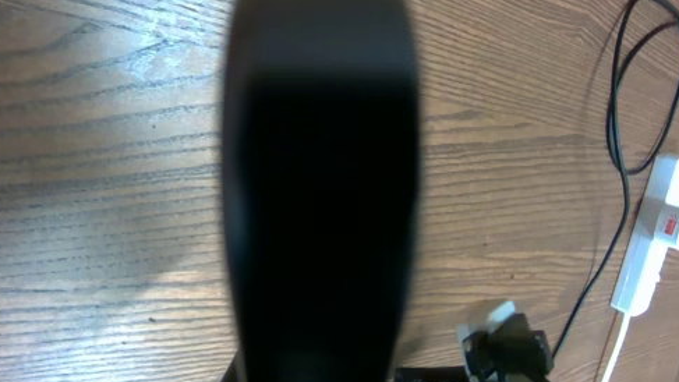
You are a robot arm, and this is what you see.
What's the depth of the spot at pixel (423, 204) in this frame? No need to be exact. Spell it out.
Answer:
thirty-four centimetres
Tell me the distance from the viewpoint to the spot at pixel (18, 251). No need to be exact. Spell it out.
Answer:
nineteen centimetres
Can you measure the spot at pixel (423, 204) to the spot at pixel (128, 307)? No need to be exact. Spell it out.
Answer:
twenty-one centimetres
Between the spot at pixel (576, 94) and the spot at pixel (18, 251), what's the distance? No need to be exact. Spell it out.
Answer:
forty-four centimetres
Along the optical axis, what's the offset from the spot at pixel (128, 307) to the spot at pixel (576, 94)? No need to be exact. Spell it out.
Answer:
nineteen centimetres
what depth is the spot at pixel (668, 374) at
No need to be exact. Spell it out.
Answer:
eighty-four centimetres
